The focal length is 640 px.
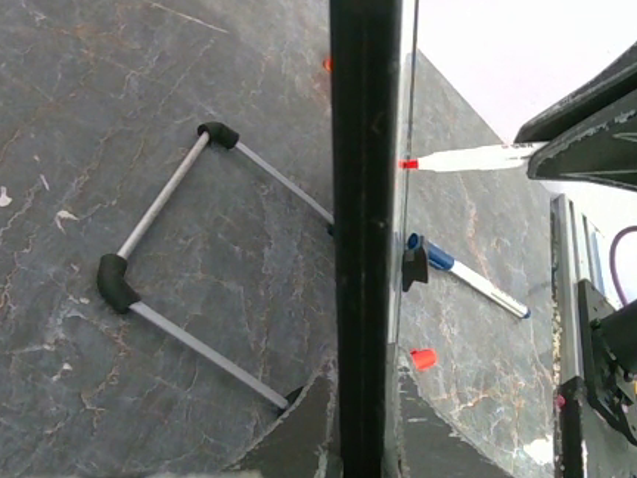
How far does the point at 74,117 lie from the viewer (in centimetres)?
32.2

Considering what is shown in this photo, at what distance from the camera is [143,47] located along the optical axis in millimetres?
397

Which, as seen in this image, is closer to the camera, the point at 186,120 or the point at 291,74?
the point at 186,120

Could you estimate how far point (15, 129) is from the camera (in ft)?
0.965

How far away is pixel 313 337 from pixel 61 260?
0.132 metres

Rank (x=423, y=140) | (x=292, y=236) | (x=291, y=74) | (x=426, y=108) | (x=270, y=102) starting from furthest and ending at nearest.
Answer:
1. (x=426, y=108)
2. (x=423, y=140)
3. (x=291, y=74)
4. (x=270, y=102)
5. (x=292, y=236)

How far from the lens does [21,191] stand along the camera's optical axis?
277 millimetres

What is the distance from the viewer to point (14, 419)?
0.218 meters

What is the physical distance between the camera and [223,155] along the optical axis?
38.3 centimetres

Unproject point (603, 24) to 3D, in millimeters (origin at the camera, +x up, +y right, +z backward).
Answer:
(248, 330, -726)

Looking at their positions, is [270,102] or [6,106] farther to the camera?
[270,102]

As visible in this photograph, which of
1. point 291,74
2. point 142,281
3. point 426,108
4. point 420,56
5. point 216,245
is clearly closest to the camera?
point 142,281

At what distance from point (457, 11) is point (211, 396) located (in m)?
0.633

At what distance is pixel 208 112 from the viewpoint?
400mm

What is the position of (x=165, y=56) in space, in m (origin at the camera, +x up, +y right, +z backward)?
(0.110, -0.092, -0.405)

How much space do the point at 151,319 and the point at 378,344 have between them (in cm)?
21.7

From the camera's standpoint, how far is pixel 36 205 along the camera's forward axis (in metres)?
0.276

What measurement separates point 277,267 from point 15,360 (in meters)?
0.153

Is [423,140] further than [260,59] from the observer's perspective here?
Yes

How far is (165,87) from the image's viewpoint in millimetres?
386

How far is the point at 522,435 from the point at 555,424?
0.056m

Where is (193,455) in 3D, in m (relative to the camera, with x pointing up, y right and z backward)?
(-0.086, -0.049, -0.253)

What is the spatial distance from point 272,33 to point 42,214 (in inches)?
11.97
